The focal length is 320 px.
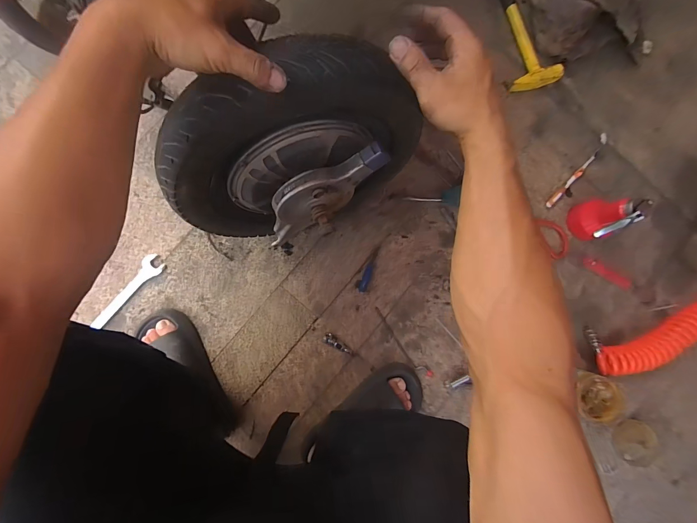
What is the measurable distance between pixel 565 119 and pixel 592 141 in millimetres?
71

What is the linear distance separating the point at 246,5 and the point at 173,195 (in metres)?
0.212

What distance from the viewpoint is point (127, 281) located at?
24.51 inches

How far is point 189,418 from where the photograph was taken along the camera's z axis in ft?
1.526

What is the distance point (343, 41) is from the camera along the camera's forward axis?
1.059 ft

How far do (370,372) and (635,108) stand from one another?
768mm

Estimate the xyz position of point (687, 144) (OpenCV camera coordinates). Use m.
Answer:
(0.680, -0.235, 0.649)

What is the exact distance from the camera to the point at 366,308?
2.123 ft

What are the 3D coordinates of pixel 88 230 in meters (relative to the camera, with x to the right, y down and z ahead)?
(-0.178, -0.021, 0.221)

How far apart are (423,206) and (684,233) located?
1.749 feet

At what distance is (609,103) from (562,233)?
0.977 feet

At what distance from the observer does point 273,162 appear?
39.2cm

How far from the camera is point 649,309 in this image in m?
0.666

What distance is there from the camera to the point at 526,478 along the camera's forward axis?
8.15 inches

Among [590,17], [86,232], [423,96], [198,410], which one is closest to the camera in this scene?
[86,232]

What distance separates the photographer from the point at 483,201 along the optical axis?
28.5cm

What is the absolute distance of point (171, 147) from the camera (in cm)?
33.4

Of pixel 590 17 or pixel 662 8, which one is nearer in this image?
pixel 590 17

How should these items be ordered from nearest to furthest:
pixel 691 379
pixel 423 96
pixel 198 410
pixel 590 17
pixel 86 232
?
pixel 86 232 < pixel 423 96 < pixel 198 410 < pixel 590 17 < pixel 691 379

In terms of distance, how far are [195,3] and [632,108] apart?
0.835m

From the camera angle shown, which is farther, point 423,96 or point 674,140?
point 674,140

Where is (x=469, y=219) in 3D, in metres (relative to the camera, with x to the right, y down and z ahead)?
(0.110, -0.039, 0.295)

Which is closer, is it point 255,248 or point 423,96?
point 423,96
